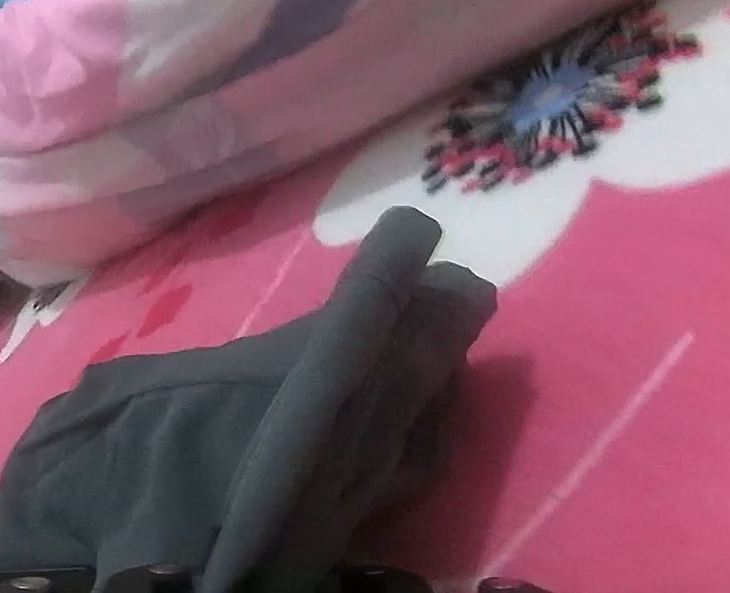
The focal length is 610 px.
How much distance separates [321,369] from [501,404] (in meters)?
0.07

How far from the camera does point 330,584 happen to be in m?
0.09

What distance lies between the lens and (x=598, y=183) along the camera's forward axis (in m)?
0.20

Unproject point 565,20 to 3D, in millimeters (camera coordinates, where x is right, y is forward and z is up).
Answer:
(97, 263, 131)

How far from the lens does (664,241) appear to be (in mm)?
164

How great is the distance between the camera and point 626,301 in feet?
0.52

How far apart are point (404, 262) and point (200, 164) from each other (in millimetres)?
274

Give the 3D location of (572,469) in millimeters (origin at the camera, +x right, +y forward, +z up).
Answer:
(48, 133, -37)

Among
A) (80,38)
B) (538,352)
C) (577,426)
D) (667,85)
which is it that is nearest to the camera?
(577,426)

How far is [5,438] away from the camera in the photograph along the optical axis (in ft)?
1.38

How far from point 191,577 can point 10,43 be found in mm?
374

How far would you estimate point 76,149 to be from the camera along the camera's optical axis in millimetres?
371

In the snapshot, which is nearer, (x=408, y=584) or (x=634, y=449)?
(x=408, y=584)

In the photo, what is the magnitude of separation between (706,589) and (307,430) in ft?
0.27

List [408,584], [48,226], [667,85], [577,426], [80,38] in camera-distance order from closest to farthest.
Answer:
1. [408,584]
2. [577,426]
3. [667,85]
4. [80,38]
5. [48,226]

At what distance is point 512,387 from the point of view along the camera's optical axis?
0.16 meters

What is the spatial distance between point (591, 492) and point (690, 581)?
0.03 metres

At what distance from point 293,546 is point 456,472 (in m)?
0.07

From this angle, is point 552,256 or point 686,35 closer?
point 552,256

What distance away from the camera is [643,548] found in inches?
4.26

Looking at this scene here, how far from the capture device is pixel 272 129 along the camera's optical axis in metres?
0.33

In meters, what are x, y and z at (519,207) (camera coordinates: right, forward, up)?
(0.056, 0.220, 0.033)
